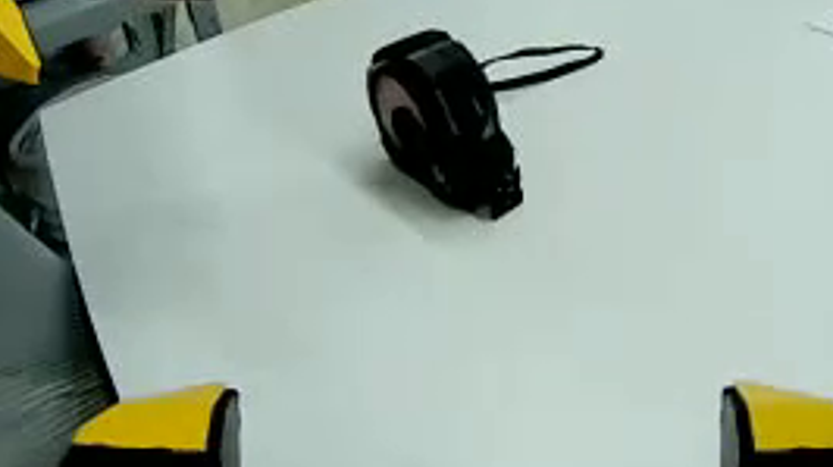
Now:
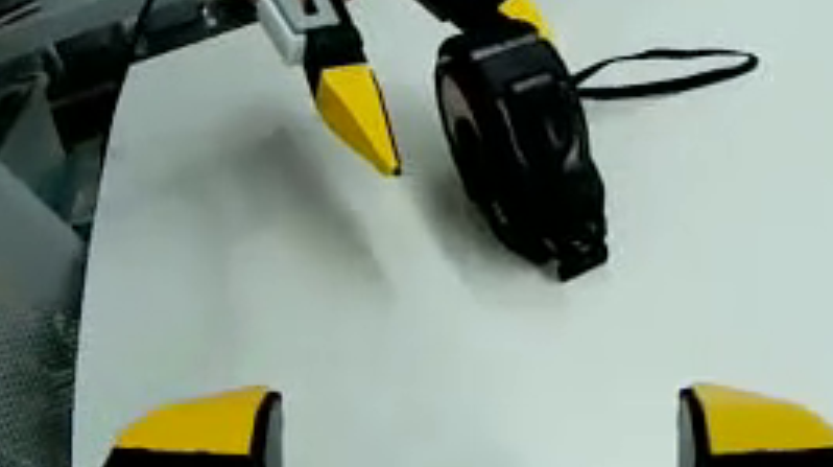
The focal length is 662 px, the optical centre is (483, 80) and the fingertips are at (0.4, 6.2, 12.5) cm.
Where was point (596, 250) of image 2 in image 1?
[514, 193]
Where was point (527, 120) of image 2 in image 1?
[459, 100]
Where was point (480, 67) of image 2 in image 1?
[417, 65]
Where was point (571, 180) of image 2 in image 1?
[489, 145]
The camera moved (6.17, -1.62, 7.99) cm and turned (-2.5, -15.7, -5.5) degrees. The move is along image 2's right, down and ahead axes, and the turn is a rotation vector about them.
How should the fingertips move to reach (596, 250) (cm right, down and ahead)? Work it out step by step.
In image 1: (514, 193)
Lens distortion: small
Corrected for the turn = (514, 193) rotated by (2.5, 15.7, 5.5) degrees = (691, 180)
Parallax in x = 691 - 596 = 95 px
Pixels from centre = 691 - 483 = 208 px
Depth = (focal length · move right - pixels from centre · move ahead) / parallax = (662 · 6.17 - 208 · 7.99) / 95 = (4084.54 - 1661.92) / 95 = 2422.62 / 95 = 25.5 cm
Right of the camera ≈ 4.5 cm
Down from the camera ≈ 6.8 cm
From the fingertips = (right, down, depth) - fingertips = (4.5, 6.8, 25.5) - (0.4, 6.2, 12.5) = (4.1, 0.6, 13.0) cm
Between the fingers? no
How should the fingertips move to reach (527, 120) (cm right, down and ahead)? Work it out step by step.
In image 1: (459, 100)
Lens distortion: small
Corrected for the turn = (459, 100) rotated by (2.5, 15.7, 5.5) degrees = (643, 78)
Parallax in x = 643 - 527 = 116 px
Pixels from centre = 643 - 483 = 160 px
Depth = (focal length · move right - pixels from centre · move ahead) / parallax = (662 · 6.17 - 160 · 7.99) / 116 = (4084.54 - 1278.4) / 116 = 2806.14 / 116 = 24.2 cm
Right of the camera = (x - centre x) · depth / focal length = (527 - 483) · 24.2 / 662 = 1.6 cm
Down from the camera = (y - centre y) · depth / focal length = (120 - 80) · 24.2 / 662 = 1.5 cm
From the fingertips = (right, down, depth) - fingertips = (1.6, 1.5, 24.2) - (0.4, 6.2, 12.5) = (1.2, -4.7, 11.7) cm
Between the fingers? no
